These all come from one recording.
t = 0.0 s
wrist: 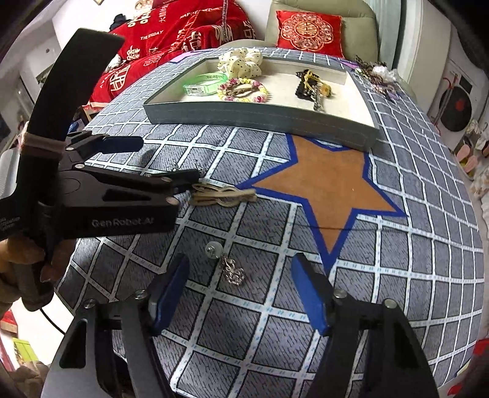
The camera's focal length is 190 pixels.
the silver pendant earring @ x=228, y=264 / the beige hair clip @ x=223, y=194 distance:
2.2 inches
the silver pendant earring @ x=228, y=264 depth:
4.9 inches
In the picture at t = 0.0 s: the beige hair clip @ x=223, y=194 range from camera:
5.9 inches
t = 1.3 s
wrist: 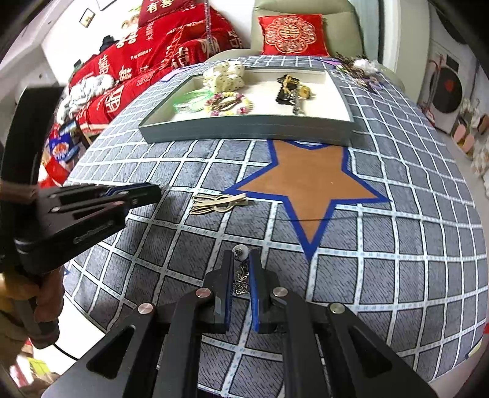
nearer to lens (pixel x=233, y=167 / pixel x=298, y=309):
Pixel x=298, y=309
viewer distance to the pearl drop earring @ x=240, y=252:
5.0 inches
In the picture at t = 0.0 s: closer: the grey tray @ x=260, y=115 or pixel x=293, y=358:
Pixel x=293, y=358
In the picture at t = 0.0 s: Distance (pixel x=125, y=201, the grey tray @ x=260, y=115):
6.0 inches
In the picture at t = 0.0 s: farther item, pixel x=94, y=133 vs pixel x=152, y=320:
Pixel x=94, y=133
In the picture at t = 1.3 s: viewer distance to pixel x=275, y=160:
7.5 inches
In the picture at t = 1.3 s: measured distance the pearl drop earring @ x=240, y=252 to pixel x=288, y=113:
8.0 inches
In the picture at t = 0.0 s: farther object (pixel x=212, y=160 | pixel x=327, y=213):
Pixel x=212, y=160
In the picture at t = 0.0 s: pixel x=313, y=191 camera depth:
5.9 inches
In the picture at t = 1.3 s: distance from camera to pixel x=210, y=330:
2.6 inches
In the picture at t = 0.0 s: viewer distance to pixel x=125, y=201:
3.4 inches
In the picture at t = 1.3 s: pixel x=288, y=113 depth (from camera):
9.1 inches
